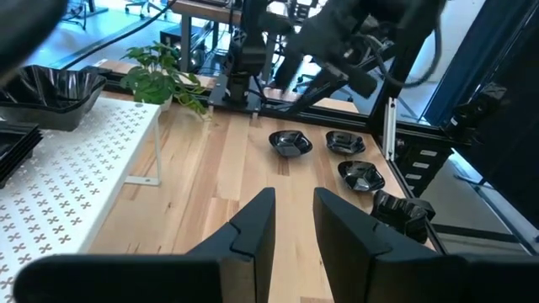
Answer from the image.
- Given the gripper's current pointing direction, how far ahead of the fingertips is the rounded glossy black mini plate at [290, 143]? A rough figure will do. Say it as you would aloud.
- Four hundred twenty-six millimetres
